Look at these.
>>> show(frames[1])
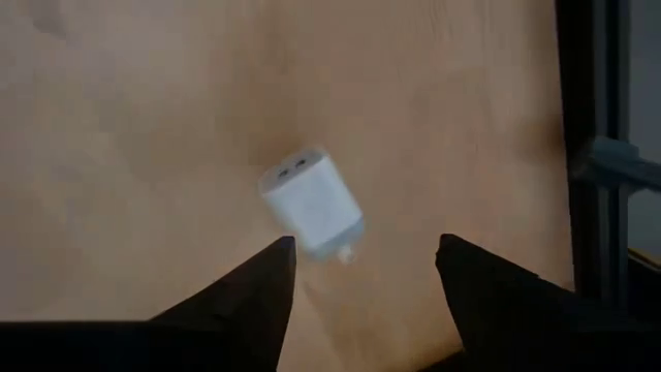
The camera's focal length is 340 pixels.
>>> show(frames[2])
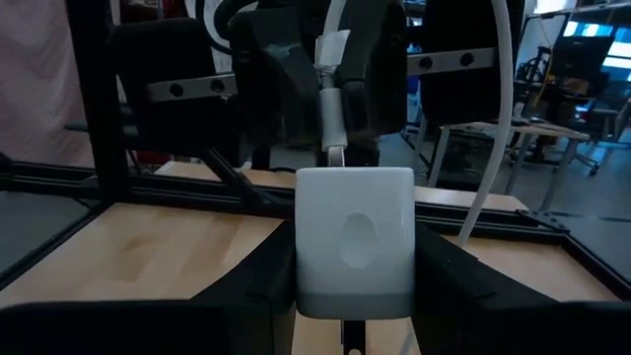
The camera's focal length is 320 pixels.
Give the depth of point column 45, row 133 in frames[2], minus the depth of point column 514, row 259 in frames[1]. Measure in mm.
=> 1611 mm
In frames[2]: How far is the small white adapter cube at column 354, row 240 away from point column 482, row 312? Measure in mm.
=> 35 mm
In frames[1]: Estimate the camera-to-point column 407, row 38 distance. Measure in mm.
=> 151 mm
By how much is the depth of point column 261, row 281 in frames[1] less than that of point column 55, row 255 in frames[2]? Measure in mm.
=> 303 mm
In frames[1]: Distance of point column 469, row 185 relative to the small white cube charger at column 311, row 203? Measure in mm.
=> 100 mm
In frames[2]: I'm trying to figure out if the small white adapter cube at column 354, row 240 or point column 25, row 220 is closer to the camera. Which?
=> the small white adapter cube at column 354, row 240
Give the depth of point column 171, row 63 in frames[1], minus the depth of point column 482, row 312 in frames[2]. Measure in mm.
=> 74 mm
